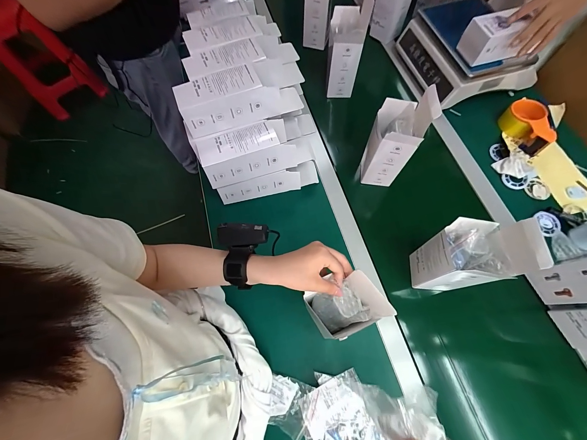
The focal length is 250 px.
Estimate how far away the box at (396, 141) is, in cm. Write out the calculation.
Opposite edges: (432, 84), (363, 183)
Actual size ≈ 25.5 cm
Size in the image = √((432 − 363)² + (183 − 84)²) = 121 px
Distance = focal length × actual size ÷ size in the image = 250 × 25.5 ÷ 121 = 52.7 cm
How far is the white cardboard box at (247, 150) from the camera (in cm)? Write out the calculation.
Opposite edges: (206, 176), (306, 147)
Actual size ≈ 22.6 cm
Size in the image = √((306 − 206)² + (176 − 147)²) = 104 px
Distance = focal length × actual size ÷ size in the image = 250 × 22.6 ÷ 104 = 54.3 cm
